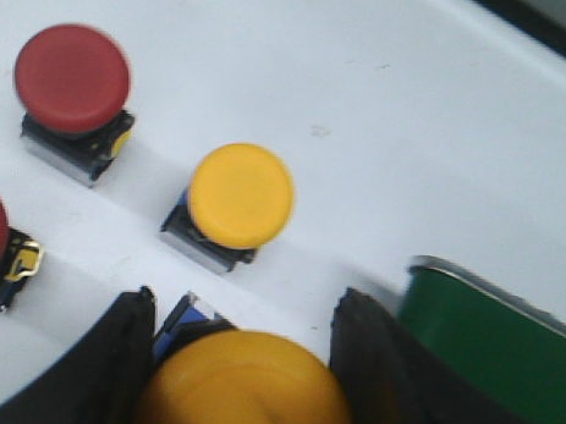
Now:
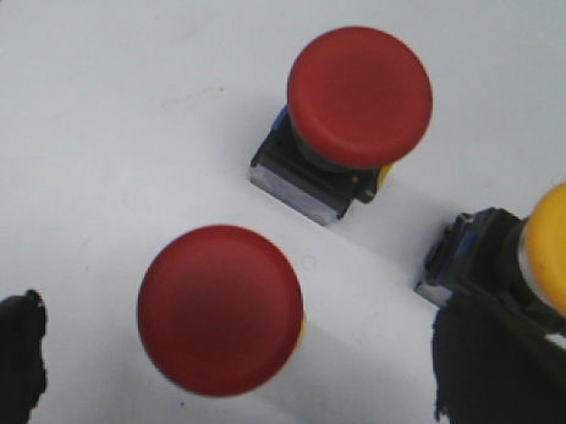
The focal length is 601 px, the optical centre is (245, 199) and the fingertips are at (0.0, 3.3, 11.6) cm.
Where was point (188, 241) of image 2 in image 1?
out of view
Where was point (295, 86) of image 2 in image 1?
[16, 68]
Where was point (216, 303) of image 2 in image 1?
out of view
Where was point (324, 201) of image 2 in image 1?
[76, 165]
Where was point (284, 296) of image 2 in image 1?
out of view
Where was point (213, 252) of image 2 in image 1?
out of view
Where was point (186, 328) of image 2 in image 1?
out of view
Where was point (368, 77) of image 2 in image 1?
[75, 63]
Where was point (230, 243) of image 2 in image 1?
out of view
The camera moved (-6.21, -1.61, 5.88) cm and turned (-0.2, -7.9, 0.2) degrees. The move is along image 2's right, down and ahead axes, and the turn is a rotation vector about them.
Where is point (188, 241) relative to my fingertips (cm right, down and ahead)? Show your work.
Same point in image 1: out of view, so can't triangulate
Depth by eye ≈ 14.2 cm
Right of the camera = (x - centre x) · depth / focal length = (188 - 245) · 14.2 / 601 = -1.3 cm
Down from the camera = (y - centre y) · depth / focal length = (241 - 199) · 14.2 / 601 = 1.0 cm
Offset = (right, down, depth) - fingertips = (-1.3, 1.0, 14.2) - (0.0, 3.3, 11.6) = (-1.3, -2.3, 2.6) cm
Would the fingertips close on that exact spot? no
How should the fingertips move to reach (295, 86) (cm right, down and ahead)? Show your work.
Same point in image 1: (16, 68)
Lens distortion: small
Corrected for the turn = (16, 68) rotated by (0.2, 7.9, -0.2) degrees = (106, 72)
Parallax in x = 106 - 295 = -189 px
Pixels from centre = 106 - 245 = -139 px
Depth = (focal length · move right - pixels from centre · move ahead) / parallax = (601 · (-6.21) - (-139) · 5.88) / (-189) = (-3732.21 - (-817.32)) / (-189) = -2914.89 / (-189) = 15.4 cm
Right of the camera = (x - centre x) · depth / focal length = (295 - 245) · 15.4 / 601 = 1.3 cm
Down from the camera = (y - centre y) · depth / focal length = (86 - 199) · 15.4 / 601 = -2.9 cm
Offset = (right, down, depth) - fingertips = (1.3, -2.9, 15.4) - (0.0, 3.3, 11.6) = (1.3, -6.2, 3.8) cm
Would the fingertips close on that exact spot? no
